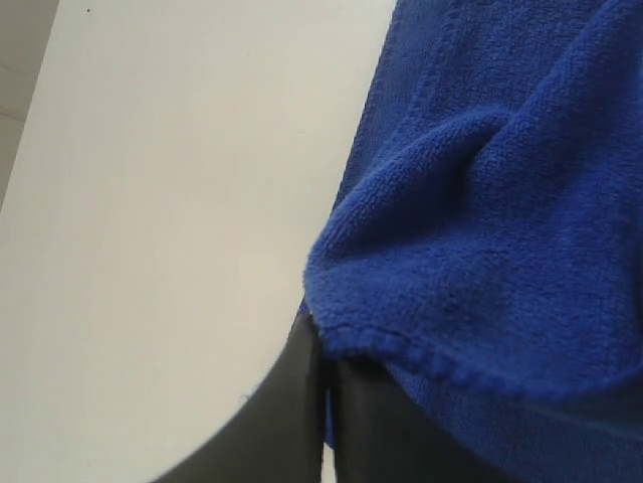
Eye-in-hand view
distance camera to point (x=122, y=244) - 28 centimetres.
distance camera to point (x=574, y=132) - 15 centimetres.
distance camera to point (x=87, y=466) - 26 centimetres.
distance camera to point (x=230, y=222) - 24 centimetres.
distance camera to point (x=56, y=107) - 33 centimetres.
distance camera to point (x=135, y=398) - 25 centimetres.
